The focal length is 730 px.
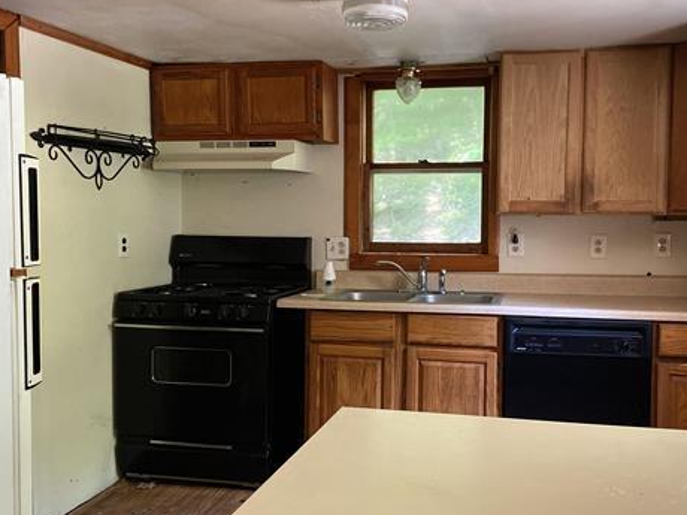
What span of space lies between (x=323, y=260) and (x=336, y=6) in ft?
5.02

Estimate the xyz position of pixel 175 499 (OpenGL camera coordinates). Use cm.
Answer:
(-74, -108, -327)

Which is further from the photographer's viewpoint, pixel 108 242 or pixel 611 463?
pixel 108 242

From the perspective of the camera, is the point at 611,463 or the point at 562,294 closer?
the point at 611,463

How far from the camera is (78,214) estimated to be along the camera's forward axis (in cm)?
317

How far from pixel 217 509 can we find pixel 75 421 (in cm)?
72

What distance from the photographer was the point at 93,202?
129 inches

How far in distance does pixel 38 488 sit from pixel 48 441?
0.61ft

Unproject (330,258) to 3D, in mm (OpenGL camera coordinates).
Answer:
(-64, -8, -3848)

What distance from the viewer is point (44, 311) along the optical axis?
9.79 feet

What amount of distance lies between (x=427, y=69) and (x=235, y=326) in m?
1.57

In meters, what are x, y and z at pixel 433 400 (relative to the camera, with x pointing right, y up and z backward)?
(0.40, -0.63, -3.17)

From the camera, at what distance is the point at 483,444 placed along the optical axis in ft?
3.90

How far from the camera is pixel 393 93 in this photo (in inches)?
148

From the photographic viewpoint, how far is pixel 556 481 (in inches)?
40.1

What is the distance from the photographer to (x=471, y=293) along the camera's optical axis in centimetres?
358

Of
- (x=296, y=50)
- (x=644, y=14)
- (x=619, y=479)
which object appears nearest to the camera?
(x=619, y=479)

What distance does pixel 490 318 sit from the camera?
3.07 meters

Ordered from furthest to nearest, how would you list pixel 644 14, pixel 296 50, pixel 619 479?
pixel 296 50 > pixel 644 14 > pixel 619 479

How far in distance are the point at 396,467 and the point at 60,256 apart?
2.35m

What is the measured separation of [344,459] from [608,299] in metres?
2.44

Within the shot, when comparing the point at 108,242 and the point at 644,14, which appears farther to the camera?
the point at 108,242

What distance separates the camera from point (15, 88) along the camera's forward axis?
190 cm
